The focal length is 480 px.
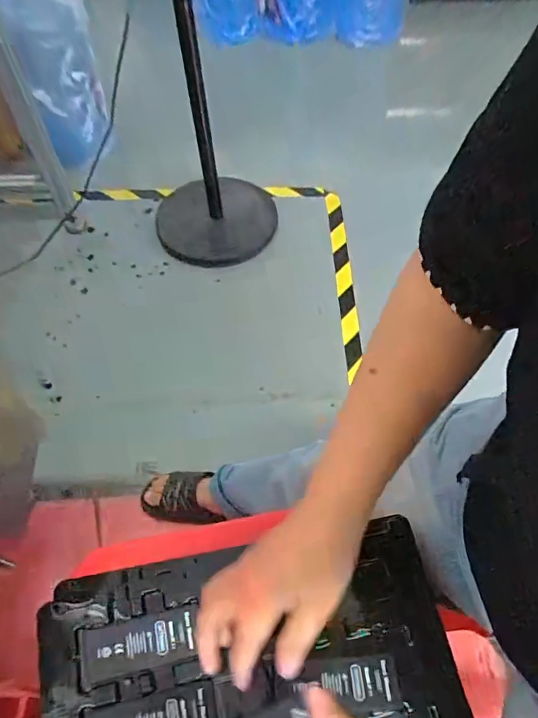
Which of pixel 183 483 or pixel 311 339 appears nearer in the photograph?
pixel 183 483

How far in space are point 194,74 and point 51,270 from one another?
58.1 centimetres

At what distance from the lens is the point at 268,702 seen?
0.338 meters

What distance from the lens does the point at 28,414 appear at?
1.135 meters

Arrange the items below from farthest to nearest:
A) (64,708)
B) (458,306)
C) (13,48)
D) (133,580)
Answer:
(13,48), (133,580), (64,708), (458,306)

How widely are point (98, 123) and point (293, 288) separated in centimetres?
80.3

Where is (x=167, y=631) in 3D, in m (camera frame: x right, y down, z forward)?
(-0.086, 0.233, 0.379)

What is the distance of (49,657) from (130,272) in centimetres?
114.1

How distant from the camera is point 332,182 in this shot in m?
2.746

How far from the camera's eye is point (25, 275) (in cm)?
129.7

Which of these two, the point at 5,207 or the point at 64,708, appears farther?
the point at 5,207

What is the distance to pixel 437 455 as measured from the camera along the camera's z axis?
0.473 meters

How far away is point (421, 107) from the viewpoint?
2500mm

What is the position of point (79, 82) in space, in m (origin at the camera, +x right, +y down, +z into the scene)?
(-0.530, -0.749, 1.594)

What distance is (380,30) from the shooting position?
2079 millimetres

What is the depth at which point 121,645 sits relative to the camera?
37.3cm

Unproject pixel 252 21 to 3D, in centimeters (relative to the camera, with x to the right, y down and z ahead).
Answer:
(-4.9, -120.0, 208.0)

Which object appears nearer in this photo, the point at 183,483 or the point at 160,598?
the point at 160,598

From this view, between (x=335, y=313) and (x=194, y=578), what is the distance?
3.347ft

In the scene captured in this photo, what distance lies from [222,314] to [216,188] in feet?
1.283

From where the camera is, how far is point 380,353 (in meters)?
0.332

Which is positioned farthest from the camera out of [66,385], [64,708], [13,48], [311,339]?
[13,48]

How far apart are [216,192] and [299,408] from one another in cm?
70.6
